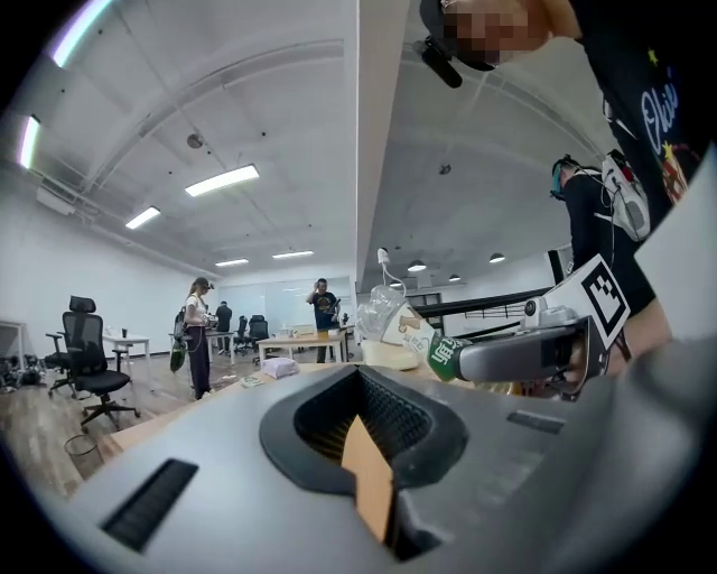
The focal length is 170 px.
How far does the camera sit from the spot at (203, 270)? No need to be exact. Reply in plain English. The spot at (203, 270) sits about 4.6 metres away.
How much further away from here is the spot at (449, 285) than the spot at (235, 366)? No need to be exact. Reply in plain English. About 3.3 metres.
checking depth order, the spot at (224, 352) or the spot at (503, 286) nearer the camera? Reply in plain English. It looks like the spot at (224, 352) is nearer.
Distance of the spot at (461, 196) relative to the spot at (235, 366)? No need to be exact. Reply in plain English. About 6.4 metres apart.
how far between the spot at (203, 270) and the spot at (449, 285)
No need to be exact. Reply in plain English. It's about 9.1 metres.
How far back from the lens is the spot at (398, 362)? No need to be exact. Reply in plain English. The spot at (398, 362) sits about 0.6 metres away.
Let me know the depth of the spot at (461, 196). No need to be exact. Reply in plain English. 3.3 metres from the camera.
